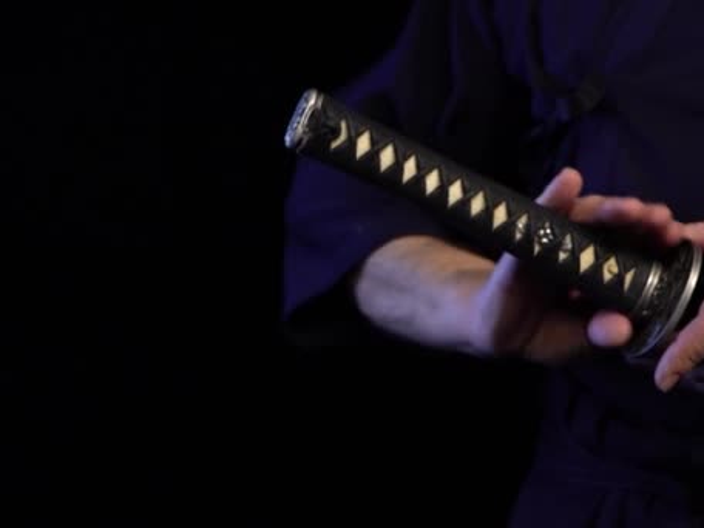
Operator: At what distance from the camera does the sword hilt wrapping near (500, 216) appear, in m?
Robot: 1.023 metres.
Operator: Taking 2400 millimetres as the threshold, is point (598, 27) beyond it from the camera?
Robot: nope
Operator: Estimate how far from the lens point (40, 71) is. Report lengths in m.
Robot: I'd estimate 1.332 metres.
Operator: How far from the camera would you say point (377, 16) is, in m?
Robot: Close to 1.448 metres.
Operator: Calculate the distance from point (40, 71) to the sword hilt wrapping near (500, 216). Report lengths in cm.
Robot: roughly 48.3 centimetres
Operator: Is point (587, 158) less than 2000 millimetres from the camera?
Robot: yep
